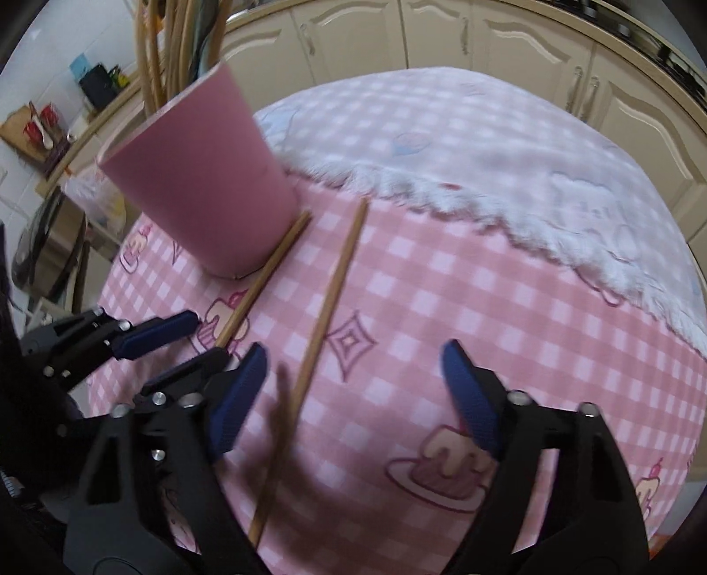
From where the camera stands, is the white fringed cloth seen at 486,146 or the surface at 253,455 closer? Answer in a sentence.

The surface at 253,455 is nearer.

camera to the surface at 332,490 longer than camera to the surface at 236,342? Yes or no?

no

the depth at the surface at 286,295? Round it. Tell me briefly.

Somewhere near 15 cm.

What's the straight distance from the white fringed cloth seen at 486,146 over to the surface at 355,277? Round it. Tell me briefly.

Straight line: 14 cm.

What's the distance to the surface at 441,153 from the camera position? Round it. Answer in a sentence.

The camera is 17 cm from the surface at 441,153.

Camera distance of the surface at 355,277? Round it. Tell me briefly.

Close to 15 cm.

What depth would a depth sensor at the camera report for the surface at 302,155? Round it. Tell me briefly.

20 cm or so.

